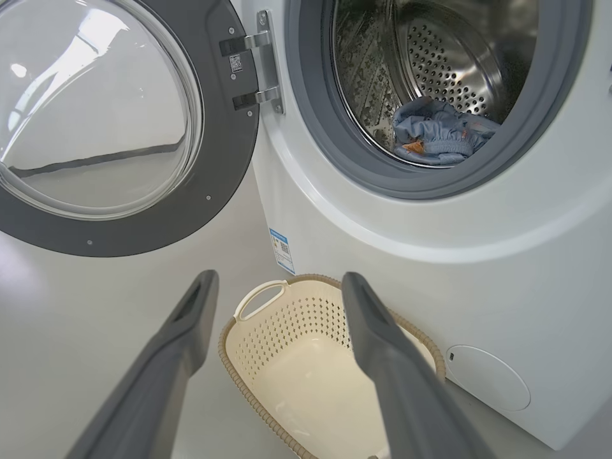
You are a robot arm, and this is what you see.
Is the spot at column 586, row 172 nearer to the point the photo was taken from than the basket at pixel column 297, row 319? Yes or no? Yes
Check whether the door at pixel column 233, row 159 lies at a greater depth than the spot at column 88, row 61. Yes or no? Yes
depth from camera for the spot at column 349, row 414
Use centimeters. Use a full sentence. The camera is separated from the spot at column 349, row 414 by 47.4 centimeters.
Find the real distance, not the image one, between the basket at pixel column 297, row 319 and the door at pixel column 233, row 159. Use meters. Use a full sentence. A string stretched from the basket at pixel column 297, row 319 to the door at pixel column 233, row 159 would measure 0.302 meters.
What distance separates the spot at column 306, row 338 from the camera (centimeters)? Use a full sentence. The spot at column 306, row 338 lies at roughly 58.1 centimeters from the camera.
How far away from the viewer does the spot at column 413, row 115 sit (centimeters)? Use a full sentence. Looking through the camera, the spot at column 413, row 115 is about 46.4 centimeters away.
